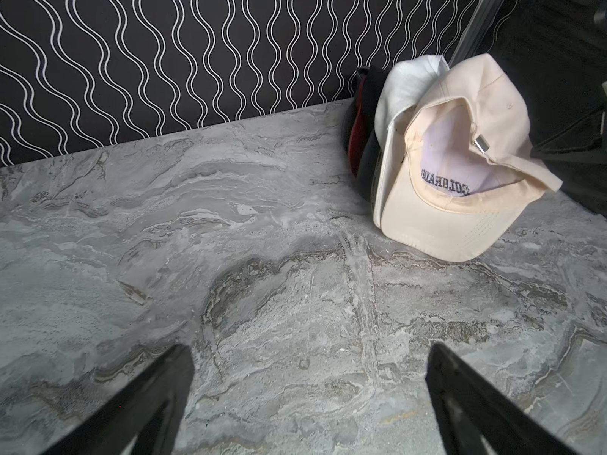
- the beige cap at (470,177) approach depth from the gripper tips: 310 millimeters
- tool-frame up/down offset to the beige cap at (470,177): Down by 40 millimeters
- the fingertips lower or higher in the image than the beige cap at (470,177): Lower
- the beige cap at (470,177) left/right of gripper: Right
